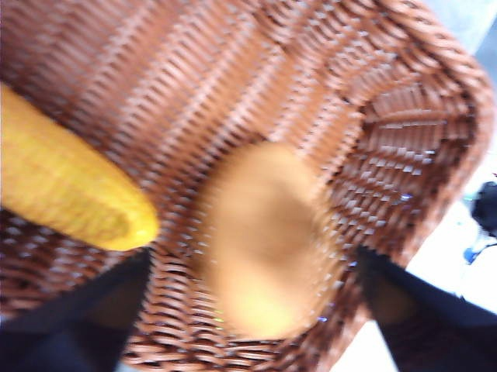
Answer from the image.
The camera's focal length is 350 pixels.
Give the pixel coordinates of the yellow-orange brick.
I don't see any yellow-orange brick in this image.
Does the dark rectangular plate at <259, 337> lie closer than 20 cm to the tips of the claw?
I can't answer that: there isn't a dark rectangular plate in the photo.
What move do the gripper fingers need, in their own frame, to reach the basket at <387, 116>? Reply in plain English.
8.7 cm right, 3.4 cm up and 11.8 cm forward to reach the basket at <387, 116>.
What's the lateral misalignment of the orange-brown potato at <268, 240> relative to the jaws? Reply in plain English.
Maybe 0.8 cm right.
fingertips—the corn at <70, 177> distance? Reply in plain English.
I estimate 9.2 cm.
